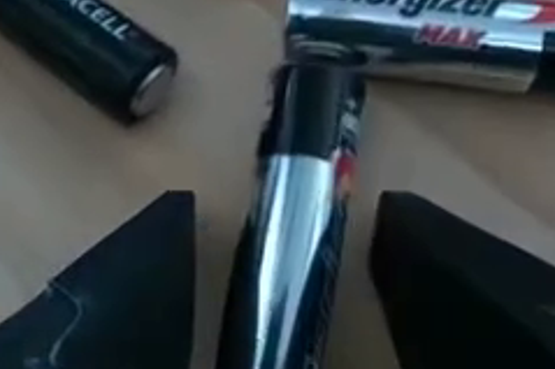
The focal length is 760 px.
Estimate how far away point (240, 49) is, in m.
0.113
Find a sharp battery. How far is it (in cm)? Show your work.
Location: (286, 261)
Edges: (240, 241), (340, 258)
Span in pixels = √((340 − 240)² + (258 − 241)²) = 101 px
Physical span ≈ 1.3 cm
Depth = focal length × physical span / span in pixels = 760 × 1.3 / 101 = 9.8 cm
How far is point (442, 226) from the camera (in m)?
0.091
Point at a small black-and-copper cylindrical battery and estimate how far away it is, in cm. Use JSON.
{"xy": [70, 29], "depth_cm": 10.3}
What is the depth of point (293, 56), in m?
0.105
